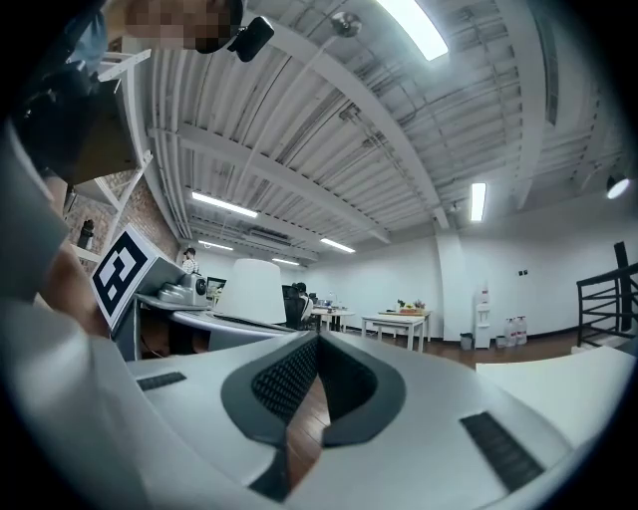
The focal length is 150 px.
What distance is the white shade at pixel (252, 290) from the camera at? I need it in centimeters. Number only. 35.4
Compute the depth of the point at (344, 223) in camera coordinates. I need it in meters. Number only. 3.622
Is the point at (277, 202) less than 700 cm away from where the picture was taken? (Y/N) Y
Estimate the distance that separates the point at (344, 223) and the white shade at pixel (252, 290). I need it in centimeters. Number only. 347.1
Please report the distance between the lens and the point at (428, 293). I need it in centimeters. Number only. 285.1
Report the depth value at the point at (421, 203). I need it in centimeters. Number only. 251.4
